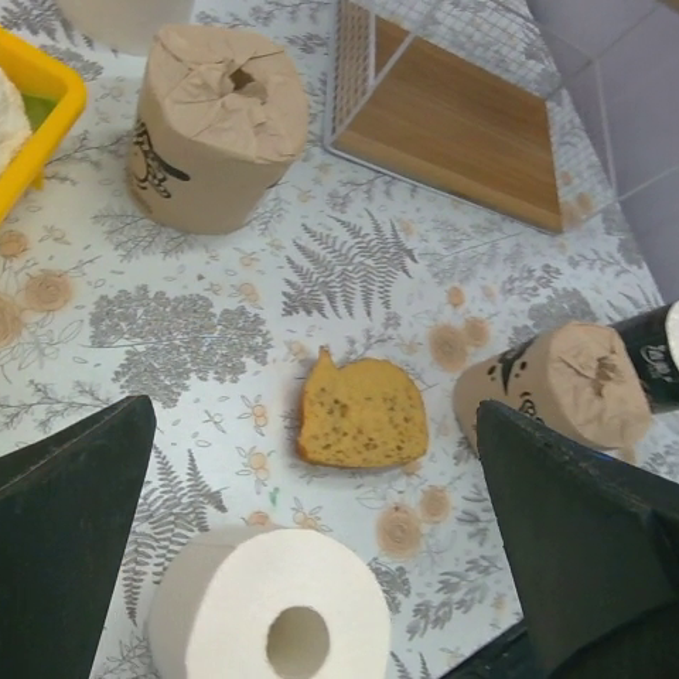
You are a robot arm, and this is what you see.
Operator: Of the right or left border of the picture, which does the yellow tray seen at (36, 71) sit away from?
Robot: right
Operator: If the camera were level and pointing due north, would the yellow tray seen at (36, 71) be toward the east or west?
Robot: west
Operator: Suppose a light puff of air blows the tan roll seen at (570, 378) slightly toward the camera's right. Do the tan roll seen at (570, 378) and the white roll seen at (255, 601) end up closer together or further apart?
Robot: further apart
